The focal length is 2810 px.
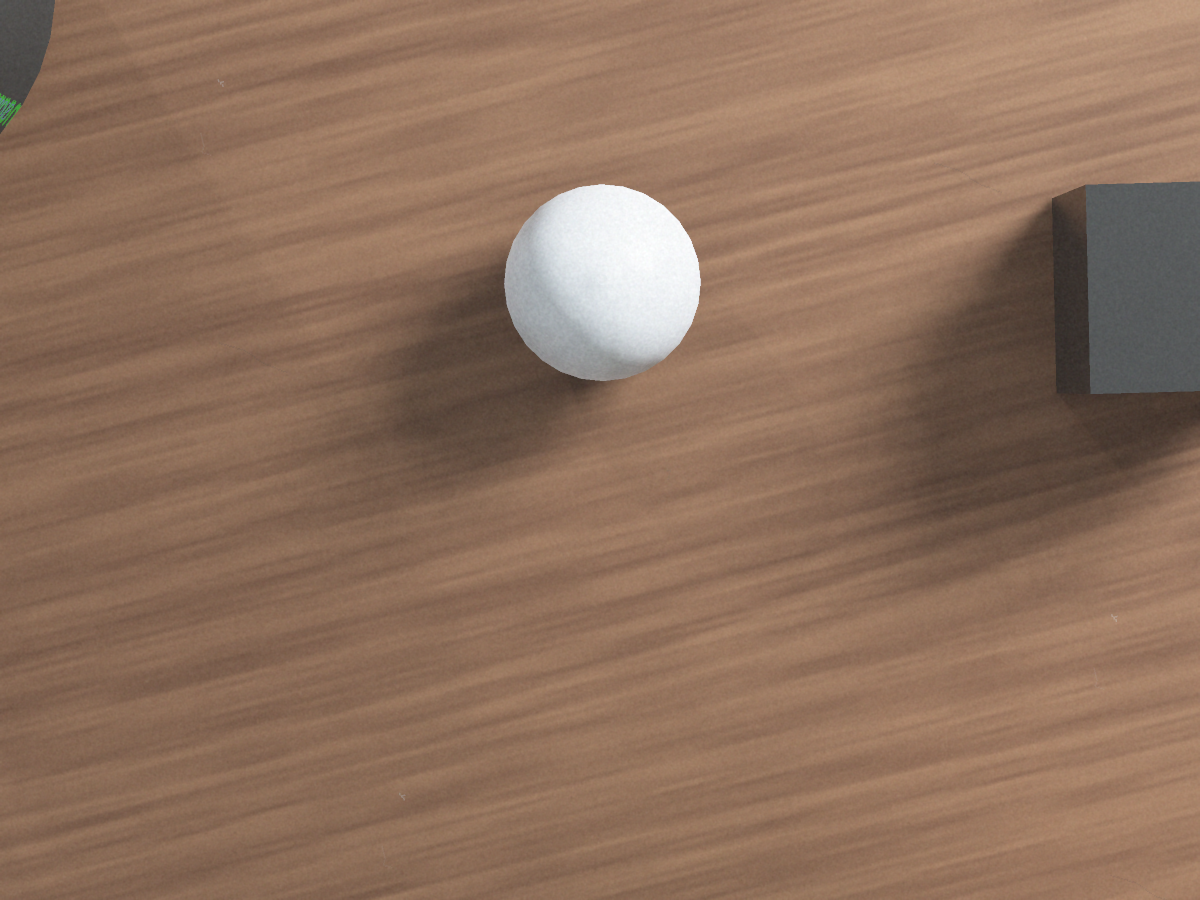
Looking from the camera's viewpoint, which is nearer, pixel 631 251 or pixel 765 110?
pixel 631 251

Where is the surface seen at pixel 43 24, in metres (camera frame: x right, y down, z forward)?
(-0.114, -0.087, 0.574)

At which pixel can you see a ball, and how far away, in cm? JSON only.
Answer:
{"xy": [602, 282], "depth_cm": 55.0}

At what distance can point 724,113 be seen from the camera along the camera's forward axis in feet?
1.931

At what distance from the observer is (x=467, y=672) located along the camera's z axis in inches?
23.29

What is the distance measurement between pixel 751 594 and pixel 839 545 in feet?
0.070

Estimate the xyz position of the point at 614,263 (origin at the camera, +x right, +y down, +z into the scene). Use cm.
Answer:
(0.3, -3.7, 55.0)

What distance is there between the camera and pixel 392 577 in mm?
591

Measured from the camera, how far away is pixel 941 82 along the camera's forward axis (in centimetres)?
58.8

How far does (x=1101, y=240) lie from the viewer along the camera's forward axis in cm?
54.8

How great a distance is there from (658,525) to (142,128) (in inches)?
5.38

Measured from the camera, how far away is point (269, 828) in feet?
1.943

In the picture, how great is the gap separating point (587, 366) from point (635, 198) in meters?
0.035

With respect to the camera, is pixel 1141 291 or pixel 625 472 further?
pixel 625 472

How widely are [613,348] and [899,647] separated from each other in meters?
0.094

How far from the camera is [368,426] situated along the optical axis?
0.590m

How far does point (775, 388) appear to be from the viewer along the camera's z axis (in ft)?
1.936
